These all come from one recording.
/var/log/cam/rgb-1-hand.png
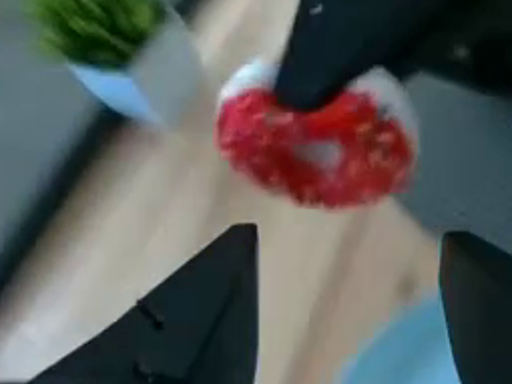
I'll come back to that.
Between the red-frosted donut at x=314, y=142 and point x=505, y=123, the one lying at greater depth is point x=505, y=123.
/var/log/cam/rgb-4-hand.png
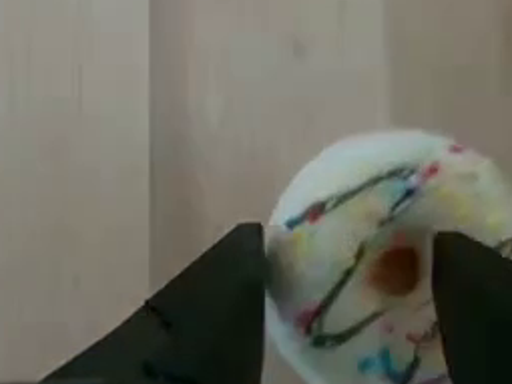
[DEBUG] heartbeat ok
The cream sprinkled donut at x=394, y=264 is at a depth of 0.114m.
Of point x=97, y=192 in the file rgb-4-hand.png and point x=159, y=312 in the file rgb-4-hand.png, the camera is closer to point x=159, y=312 in the file rgb-4-hand.png.
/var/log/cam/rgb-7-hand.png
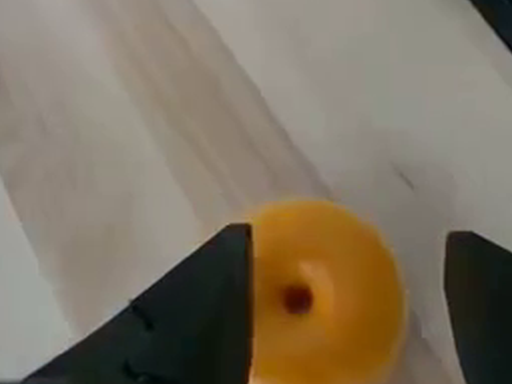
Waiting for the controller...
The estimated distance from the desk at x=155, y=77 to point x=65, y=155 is 0.043m.
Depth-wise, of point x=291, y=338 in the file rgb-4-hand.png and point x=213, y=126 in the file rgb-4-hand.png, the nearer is point x=291, y=338 in the file rgb-4-hand.png.
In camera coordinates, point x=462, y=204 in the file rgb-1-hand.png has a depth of 0.392m.
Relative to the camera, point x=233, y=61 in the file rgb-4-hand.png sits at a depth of 0.163m.
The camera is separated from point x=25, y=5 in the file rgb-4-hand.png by 0.156m.
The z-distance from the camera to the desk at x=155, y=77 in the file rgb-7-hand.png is 0.241m.
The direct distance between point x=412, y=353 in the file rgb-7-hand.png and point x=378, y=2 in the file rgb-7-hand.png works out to 0.124m.
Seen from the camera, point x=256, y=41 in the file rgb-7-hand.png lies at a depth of 0.238m.
